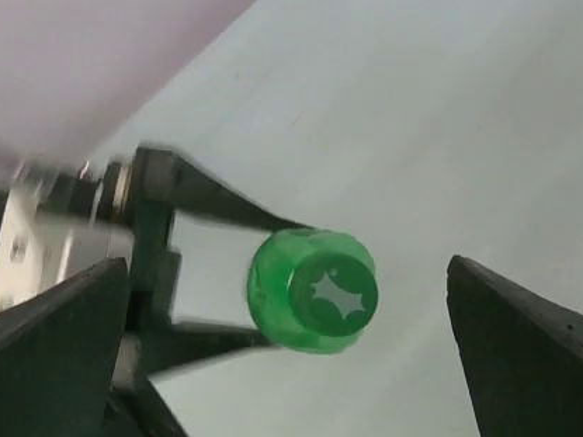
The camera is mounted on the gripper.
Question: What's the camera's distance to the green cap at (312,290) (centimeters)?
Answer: ~19.8 cm

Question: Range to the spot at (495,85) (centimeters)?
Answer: ~57.3 cm

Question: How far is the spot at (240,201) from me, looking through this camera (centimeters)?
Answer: ~27.4 cm

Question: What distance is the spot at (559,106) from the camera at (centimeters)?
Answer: ~52.9 cm

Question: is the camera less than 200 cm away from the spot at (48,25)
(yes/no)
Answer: yes

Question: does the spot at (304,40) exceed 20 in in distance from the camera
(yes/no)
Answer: yes

